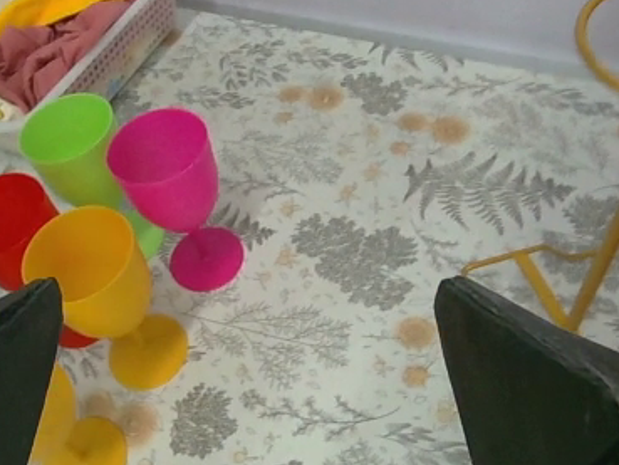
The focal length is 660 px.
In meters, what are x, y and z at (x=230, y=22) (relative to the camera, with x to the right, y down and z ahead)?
(-0.106, -0.283, 0.868)

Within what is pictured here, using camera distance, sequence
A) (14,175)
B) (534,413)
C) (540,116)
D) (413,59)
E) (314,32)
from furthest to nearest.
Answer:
(314,32) → (413,59) → (540,116) → (14,175) → (534,413)

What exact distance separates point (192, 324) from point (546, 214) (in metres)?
0.343

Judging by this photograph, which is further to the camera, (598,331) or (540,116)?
(540,116)

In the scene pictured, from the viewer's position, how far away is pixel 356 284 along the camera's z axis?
60.9 cm

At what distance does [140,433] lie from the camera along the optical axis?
1.800 ft

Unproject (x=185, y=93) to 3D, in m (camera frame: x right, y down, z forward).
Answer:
(-0.153, -0.172, 0.795)

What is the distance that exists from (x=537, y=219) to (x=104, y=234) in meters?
0.390

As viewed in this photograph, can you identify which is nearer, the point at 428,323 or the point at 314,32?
the point at 428,323

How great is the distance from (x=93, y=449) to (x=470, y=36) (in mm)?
602

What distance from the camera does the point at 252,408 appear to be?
0.551 m

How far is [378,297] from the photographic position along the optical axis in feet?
1.960

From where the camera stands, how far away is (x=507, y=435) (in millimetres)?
114

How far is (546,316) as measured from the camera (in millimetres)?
569

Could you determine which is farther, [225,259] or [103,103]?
[225,259]

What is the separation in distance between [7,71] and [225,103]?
25.0 cm

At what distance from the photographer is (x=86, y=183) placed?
0.539 meters

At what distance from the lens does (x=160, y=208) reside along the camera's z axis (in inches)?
20.22

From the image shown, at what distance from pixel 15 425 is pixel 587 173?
62.6 cm

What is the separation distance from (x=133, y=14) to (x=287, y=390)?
0.459 m

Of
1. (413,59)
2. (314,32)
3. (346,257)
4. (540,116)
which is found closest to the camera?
(346,257)

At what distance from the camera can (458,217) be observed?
63.8 centimetres

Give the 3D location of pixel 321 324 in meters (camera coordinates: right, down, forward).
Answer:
(0.009, 0.081, 0.588)
